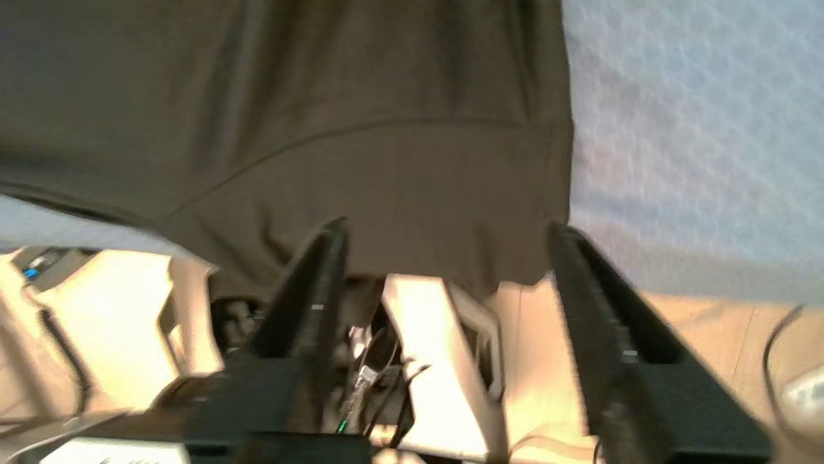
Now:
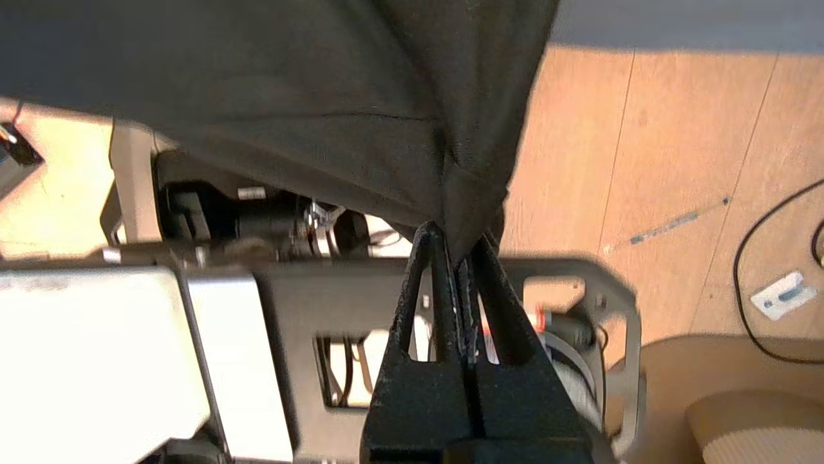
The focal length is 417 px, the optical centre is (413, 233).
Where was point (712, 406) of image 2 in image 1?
out of view
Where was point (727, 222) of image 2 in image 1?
[753, 321]
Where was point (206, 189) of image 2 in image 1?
[254, 301]
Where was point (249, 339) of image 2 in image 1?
out of view
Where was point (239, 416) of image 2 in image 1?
out of view
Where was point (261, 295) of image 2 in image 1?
out of view
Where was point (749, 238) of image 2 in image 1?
[776, 336]
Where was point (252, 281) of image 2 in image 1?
out of view
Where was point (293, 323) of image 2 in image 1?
out of view
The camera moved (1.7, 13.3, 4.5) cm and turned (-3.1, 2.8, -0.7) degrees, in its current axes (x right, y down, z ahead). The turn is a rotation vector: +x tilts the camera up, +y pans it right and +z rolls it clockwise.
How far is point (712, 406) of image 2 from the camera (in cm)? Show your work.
In image 1: out of view, so can't triangulate
Estimated depth ≈ 79.0 cm
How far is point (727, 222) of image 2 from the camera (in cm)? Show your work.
In image 1: (753, 321)
Lens distortion: small
With the camera's turn undone = (753, 321) rotated by (3.1, -2.8, 0.7) degrees = (716, 299)
Disparity in y = 299 - 222 = 77 px
Pixels from centre = 299 - 233 = 66 px
Depth = (focal length * move down - pixels from centre * move ahead) / disparity = (417 * 13.3 - 66 * 4.5) / 77 = (5546.1 - 297) / 77 = 5249.1 / 77 = 68.2 cm
